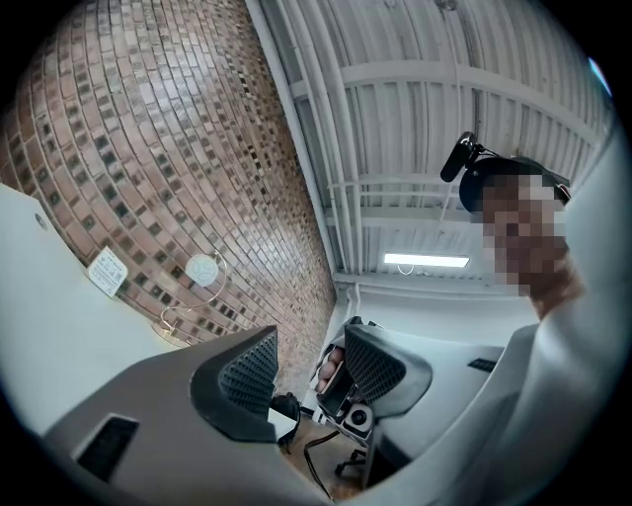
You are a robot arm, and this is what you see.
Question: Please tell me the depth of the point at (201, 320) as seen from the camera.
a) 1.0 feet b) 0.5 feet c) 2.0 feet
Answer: c

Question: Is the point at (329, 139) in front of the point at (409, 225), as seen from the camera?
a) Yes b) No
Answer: a

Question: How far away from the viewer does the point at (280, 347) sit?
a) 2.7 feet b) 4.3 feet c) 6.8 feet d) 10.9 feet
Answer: b

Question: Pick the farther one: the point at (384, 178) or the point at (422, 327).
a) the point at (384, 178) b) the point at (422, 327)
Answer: b

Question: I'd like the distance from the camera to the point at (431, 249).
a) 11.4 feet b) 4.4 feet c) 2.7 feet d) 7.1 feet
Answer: d

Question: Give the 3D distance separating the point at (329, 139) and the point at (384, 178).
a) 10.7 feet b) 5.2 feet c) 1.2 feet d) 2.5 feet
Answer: d

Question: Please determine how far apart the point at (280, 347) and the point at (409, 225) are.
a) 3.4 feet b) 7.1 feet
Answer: b

